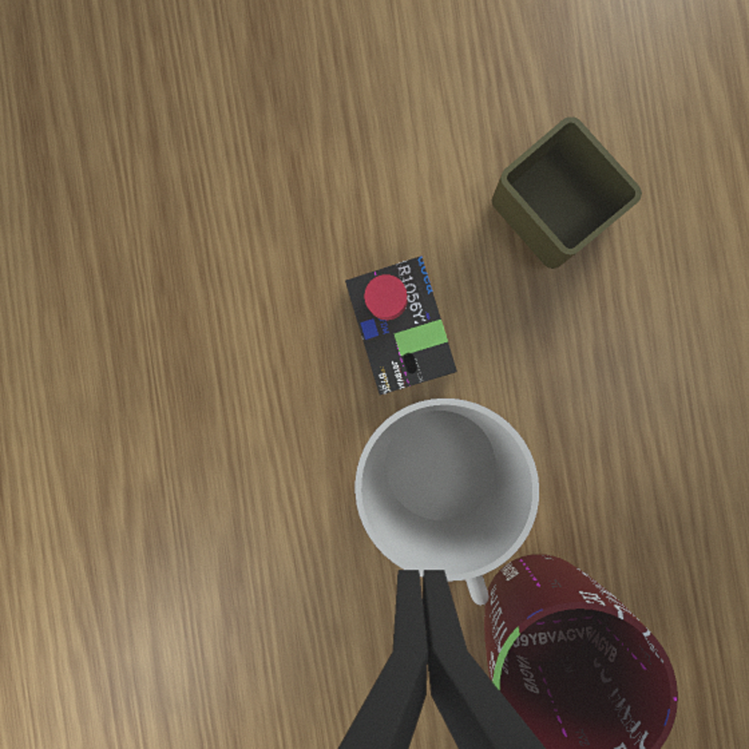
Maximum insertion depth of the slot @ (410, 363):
0.011 m
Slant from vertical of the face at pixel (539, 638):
90°
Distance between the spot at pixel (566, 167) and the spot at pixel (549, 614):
0.310 m
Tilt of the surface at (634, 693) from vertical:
3°
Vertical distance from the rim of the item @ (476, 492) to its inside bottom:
0.073 m
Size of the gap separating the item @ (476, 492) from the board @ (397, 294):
0.015 m
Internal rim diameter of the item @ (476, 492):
0.093 m
